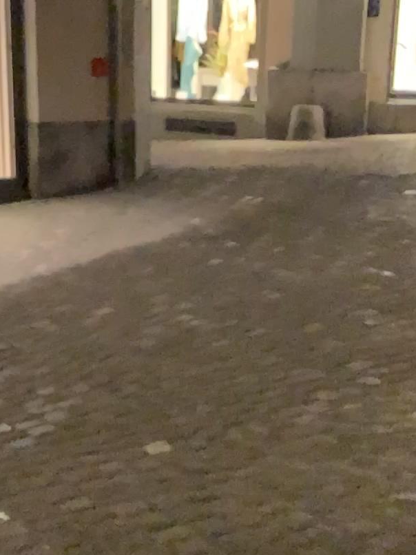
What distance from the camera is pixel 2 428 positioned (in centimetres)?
367

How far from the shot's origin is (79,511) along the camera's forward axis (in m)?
2.98

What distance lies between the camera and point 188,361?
4.28 m

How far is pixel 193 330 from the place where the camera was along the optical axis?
4698mm

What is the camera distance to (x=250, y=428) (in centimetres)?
353

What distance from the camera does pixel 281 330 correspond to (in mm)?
4613

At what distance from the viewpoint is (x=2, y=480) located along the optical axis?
323 centimetres
